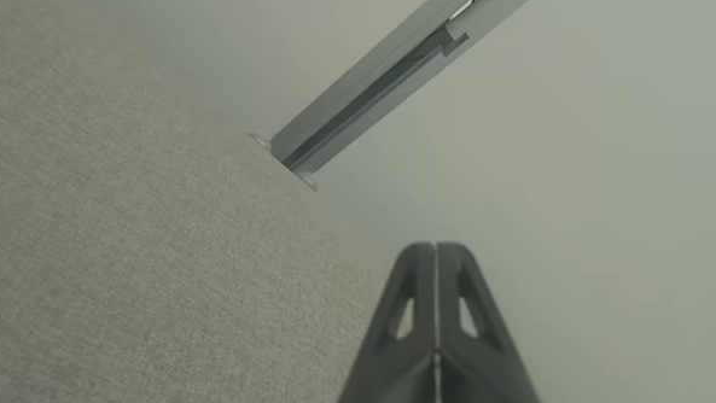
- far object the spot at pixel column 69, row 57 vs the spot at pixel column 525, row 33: spot at pixel column 525, row 33
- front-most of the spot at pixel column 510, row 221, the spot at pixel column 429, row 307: spot at pixel column 429, row 307
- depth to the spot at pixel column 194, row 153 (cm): 33.4
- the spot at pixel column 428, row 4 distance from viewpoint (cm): 65.5
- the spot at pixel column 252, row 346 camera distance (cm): 26.7
